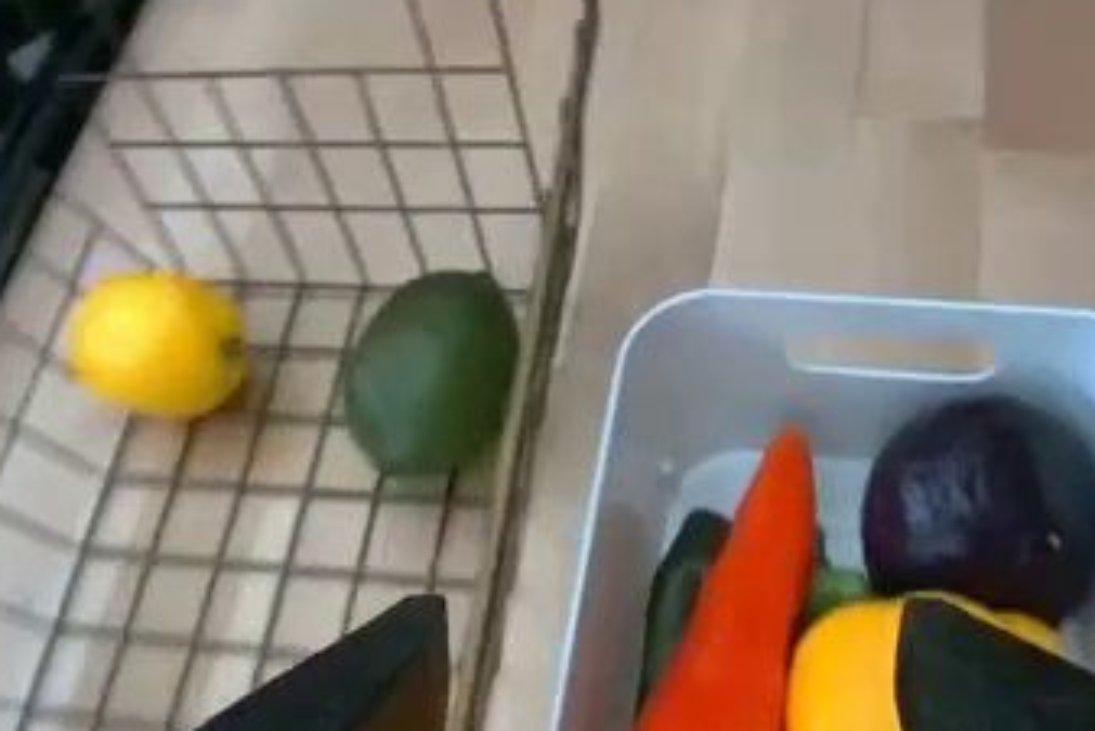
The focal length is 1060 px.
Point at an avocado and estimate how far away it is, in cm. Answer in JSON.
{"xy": [430, 368], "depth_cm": 31.9}
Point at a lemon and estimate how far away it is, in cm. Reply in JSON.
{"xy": [157, 346], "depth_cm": 34.6}
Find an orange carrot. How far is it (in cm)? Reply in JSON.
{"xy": [726, 690], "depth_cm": 24.5}
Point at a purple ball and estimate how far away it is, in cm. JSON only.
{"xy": [989, 498], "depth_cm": 26.3}
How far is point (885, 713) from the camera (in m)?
0.232
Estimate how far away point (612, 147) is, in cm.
41.6
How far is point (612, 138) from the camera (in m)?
0.418
